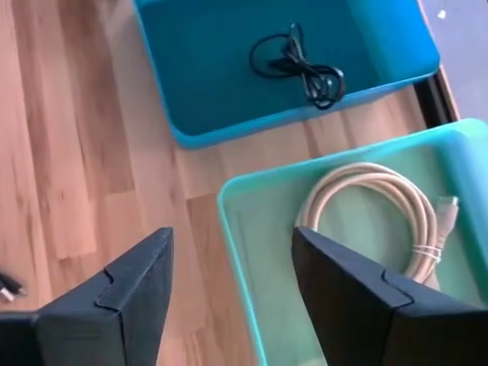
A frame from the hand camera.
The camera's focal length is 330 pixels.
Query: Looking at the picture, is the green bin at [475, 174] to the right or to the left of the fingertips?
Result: Right.
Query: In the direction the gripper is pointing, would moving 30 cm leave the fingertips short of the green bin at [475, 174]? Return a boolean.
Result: False
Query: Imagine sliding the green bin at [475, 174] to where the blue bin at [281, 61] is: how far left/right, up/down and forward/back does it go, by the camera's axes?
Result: Left 17.8 cm, up 11.5 cm, forward 2.5 cm.
